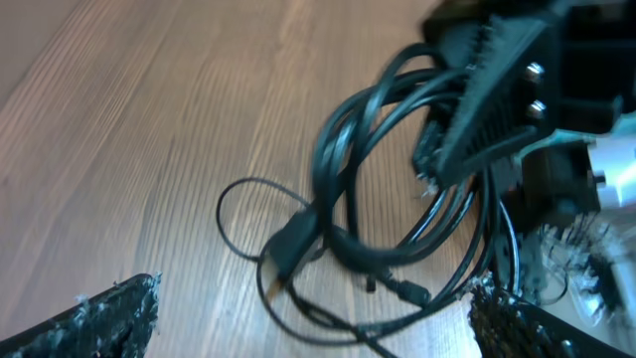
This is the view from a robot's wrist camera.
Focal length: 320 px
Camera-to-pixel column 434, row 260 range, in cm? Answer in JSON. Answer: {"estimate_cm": 45.7}
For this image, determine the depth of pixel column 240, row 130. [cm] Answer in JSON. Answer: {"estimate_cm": 51.1}
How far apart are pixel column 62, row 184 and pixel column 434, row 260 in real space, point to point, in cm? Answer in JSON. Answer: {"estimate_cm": 52.4}
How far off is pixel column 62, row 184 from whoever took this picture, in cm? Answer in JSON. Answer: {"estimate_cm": 43.3}
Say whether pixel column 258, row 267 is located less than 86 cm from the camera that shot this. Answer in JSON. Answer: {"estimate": true}
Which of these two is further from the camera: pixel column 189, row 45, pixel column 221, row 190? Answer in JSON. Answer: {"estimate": "pixel column 189, row 45"}
